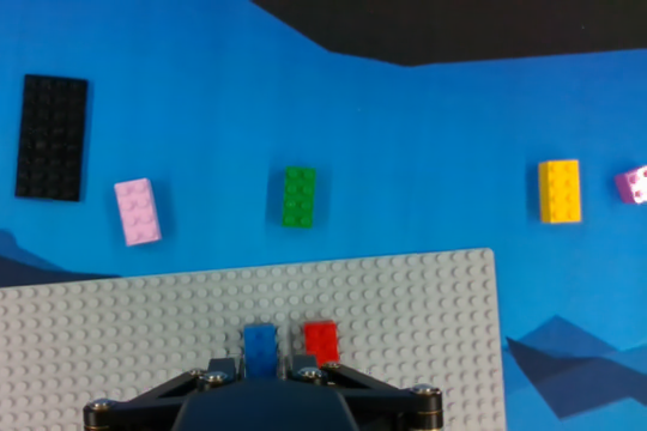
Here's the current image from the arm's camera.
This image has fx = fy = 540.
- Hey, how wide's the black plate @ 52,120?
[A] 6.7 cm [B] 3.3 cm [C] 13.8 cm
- B
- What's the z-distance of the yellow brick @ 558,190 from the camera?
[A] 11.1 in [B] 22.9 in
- A
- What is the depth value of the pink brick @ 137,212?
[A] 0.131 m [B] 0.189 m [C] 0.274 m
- C
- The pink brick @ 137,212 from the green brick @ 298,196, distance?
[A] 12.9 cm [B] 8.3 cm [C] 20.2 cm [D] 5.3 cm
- B
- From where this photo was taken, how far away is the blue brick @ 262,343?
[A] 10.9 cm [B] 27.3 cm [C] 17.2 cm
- B
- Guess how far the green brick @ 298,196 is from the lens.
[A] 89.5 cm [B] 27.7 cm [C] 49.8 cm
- B
